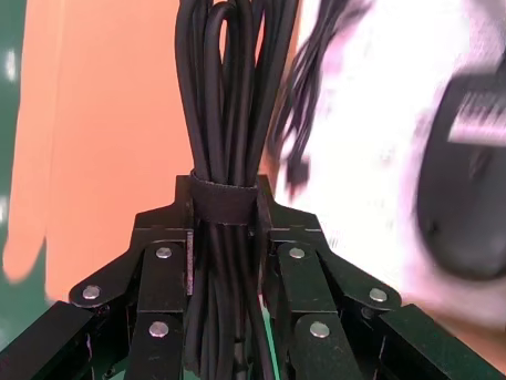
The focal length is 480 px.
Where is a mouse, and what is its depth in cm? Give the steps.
Position in the image: (489, 168)
Opposite edges: (478, 279), (501, 72)
Size in pixels = √((501 − 478)² + (279 − 72)²) = 208 px
True size ≈ 10.4 cm
Depth = focal length × true size / size in pixels = 480 × 10.4 / 208 = 24.0 cm
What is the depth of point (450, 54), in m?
0.25
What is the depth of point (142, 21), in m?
0.40
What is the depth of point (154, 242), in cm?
12.9
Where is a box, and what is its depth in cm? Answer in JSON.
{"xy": [102, 141], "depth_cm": 43.7}
